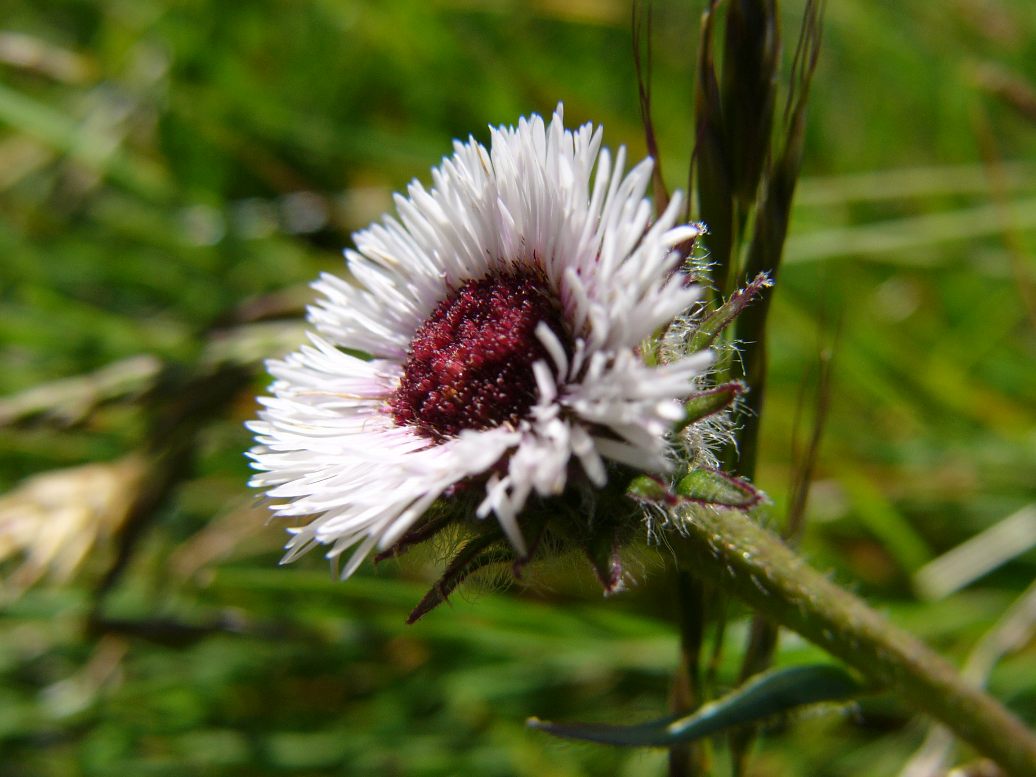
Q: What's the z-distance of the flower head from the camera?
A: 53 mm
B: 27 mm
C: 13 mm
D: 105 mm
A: A: 53 mm
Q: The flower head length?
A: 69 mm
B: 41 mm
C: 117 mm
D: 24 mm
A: D: 24 mm
